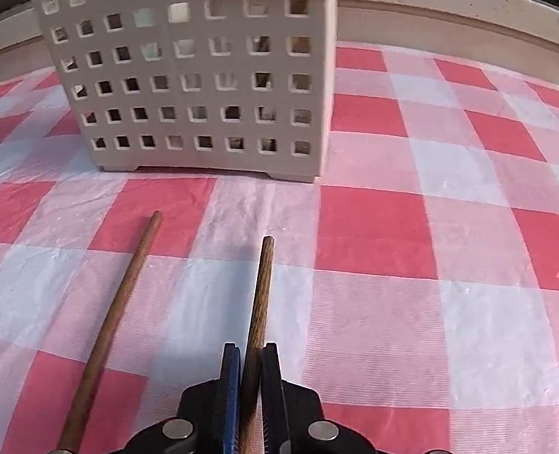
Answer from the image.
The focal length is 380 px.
Q1. Camera-to-basket seen at (180, 68) range in inches? Reply in plain English.
A1. 6.3 inches or so.

Q2. Judging from the image, how far is the basket seen at (180, 68) from the point at (124, 358) in inches? Reply in plain English.
A2. Roughly 5.1 inches.

Q3. Judging by depth only, is the point at (346, 247) nearer to the viewer than the point at (248, 312)? (yes/no)
A3. no

Q4. Which is further into the scene, the point at (240, 22) or the point at (533, 154)? Reply in plain English.
A4. I think the point at (533, 154).

Q5. What's the z-distance of the point at (230, 354) from the camera in inches? Reply in plain English.
A5. Looks like 4.3 inches.

Q6. what depth is the point at (401, 307) at
Report lengths in inches. Reply in plain English.
A6. Its depth is about 5.8 inches.

Q7. What distance separates the point at (124, 358) from the camera in inches? Reply in plain English.
A7. Somewhere near 5.2 inches.

